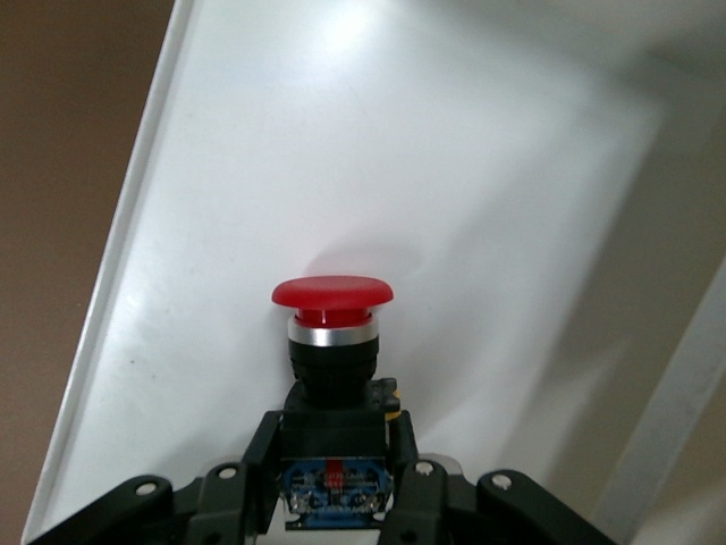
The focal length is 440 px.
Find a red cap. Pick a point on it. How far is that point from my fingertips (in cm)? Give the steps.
Where the fingertips would meet: pixel (336, 434), depth ≈ 16.4 cm
Red cap: pixel (329, 301), depth ≈ 13.2 cm
Forward = object depth - fingertip depth = 13.2 - 16.4 = -3.2 cm
Right of the fingertips ≈ 0.0 cm
Down from the fingertips ≈ -5.2 cm
Straight-line distance = sqrt(forward^2 + right^2 + down^2) = sqrt((-3.2)^2 + 0.0^2 + (-5.2)^2) = 6.1 cm
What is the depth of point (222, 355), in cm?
16.5
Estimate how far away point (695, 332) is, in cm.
11.6
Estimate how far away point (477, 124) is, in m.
0.151
